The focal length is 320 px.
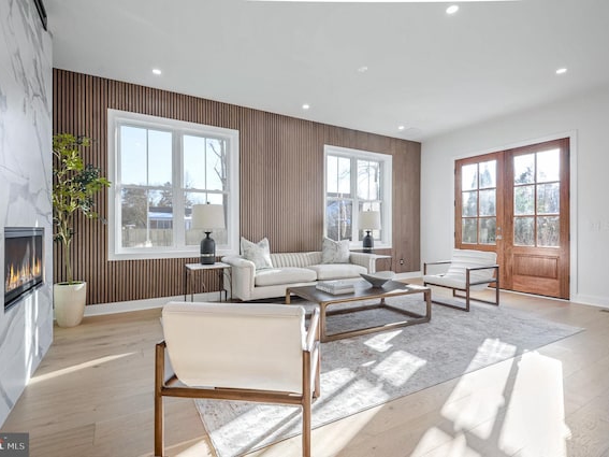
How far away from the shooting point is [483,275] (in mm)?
4346

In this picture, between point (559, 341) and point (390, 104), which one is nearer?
point (559, 341)

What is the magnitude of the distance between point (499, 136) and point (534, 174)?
87 cm

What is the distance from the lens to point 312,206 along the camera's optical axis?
557 centimetres

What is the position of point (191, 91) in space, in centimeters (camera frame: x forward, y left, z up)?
(432, 154, 186)

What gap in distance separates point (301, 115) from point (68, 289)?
13.2 ft

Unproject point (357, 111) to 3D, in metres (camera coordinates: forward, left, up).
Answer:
(5.11, -0.83, 1.87)

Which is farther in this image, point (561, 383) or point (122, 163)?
point (122, 163)

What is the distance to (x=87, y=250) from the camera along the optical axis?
3788 mm

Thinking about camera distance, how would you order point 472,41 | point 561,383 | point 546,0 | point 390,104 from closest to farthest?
1. point 561,383
2. point 546,0
3. point 472,41
4. point 390,104

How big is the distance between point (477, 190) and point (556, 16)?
3394 millimetres

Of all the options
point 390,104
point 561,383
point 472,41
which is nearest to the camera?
point 561,383

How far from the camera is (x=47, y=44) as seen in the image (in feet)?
9.45

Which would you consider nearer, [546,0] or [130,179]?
[546,0]

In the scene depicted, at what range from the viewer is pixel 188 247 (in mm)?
4526

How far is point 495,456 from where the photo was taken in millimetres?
1492

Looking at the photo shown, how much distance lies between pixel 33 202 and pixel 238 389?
225 cm

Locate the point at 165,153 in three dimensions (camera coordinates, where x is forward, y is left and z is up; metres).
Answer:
(4.44, 1.95, 1.06)

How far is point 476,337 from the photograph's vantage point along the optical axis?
311 cm

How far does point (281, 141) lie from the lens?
5.24 m

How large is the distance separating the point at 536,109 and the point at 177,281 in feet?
19.6

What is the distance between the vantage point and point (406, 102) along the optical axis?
15.7 ft

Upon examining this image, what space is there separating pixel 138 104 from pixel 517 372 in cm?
490
